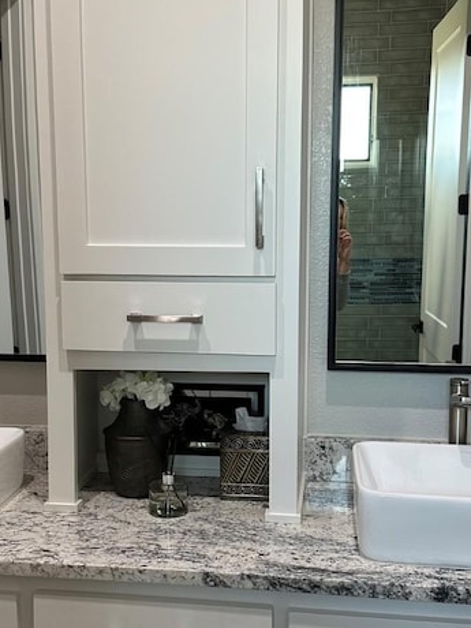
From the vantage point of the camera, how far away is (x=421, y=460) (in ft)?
5.43

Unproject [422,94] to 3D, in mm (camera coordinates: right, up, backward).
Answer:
(408, 478, -1667)

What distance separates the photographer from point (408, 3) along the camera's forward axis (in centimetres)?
166

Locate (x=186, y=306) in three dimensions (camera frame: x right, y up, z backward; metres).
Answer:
(-0.10, 0.01, -1.50)

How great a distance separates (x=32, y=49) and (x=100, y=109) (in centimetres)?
35

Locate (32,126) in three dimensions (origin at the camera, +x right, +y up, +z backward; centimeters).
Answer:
(-47, 43, -174)

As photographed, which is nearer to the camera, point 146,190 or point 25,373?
point 146,190

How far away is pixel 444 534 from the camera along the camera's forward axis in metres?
1.31

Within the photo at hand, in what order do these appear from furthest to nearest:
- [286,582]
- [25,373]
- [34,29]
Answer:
[25,373]
[34,29]
[286,582]

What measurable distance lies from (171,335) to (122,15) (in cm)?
63

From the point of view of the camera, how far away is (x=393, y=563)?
1.33m

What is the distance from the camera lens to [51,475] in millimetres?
1594

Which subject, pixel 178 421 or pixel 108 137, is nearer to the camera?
pixel 108 137

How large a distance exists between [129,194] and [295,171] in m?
0.33

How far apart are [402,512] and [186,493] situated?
54 centimetres

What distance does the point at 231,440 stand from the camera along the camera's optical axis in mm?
1657

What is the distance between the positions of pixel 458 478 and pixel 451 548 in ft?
1.15

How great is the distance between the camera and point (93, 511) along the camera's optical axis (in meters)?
1.59

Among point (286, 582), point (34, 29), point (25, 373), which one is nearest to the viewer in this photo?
point (286, 582)

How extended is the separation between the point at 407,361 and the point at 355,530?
432mm

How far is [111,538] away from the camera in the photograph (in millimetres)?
1445

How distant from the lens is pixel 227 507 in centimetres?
162
